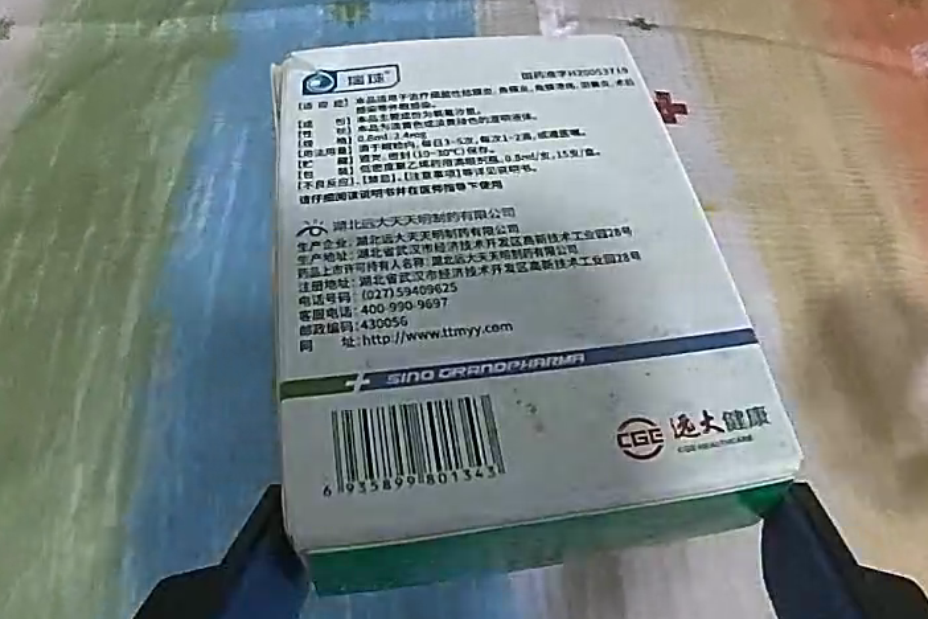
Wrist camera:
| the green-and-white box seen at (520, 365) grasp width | 6.9 cm. |
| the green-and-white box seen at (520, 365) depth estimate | 11.1 cm. |
